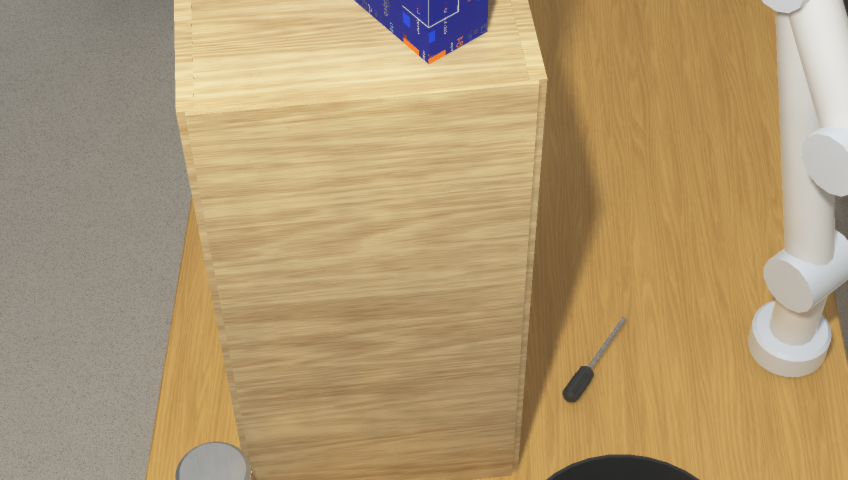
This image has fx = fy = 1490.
### What's the camera's distance to point (5, 441)?
Approx. 7.2 ft.

### Compute the depth of the screwdriver seen at (587, 371) in camera coordinates.
Approx. 4.9 ft.

### Which is closer to where the photo was taken from, point (623, 465) or point (338, 65)?
Point (338, 65).

### If I'm looking through this camera, how far away is point (439, 25)?
Approx. 3.4 ft.

